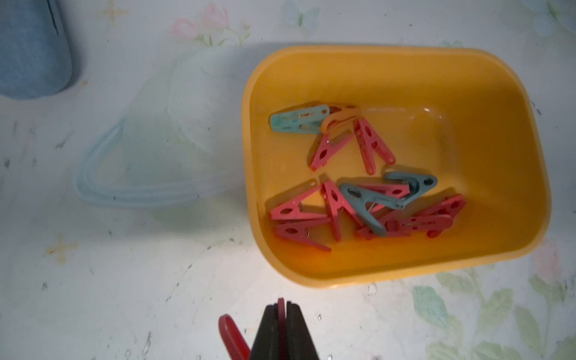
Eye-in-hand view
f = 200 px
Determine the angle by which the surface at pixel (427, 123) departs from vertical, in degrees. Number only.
89
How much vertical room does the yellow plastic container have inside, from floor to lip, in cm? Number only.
6.3
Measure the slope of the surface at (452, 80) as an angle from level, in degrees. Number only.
83
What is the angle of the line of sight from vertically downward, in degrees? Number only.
14
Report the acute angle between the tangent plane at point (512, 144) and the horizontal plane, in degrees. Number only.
87
